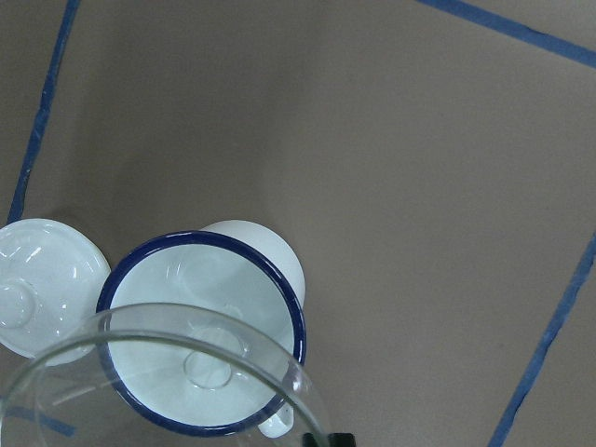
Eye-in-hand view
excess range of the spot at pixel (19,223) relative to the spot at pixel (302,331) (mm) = 90
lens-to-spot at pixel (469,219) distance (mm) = 299
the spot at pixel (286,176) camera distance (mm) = 304
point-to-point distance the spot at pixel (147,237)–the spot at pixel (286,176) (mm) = 113
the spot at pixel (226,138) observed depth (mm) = 304
